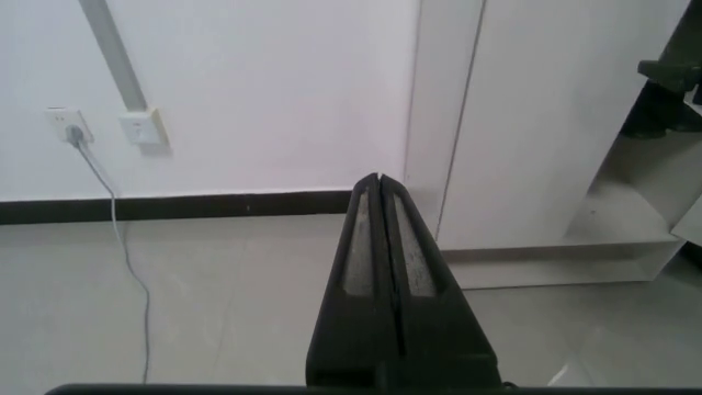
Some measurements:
The camera's distance to pixel (324,211) is greater than its distance to pixel (611,86) by 36.3cm.
Out of pixel (539,164) and pixel (211,241), closest to the camera is pixel (539,164).
Measured from the camera, pixel (177,300) is 63.5cm away.
In camera coordinates, pixel (554,302) has a depth of 65.3cm.
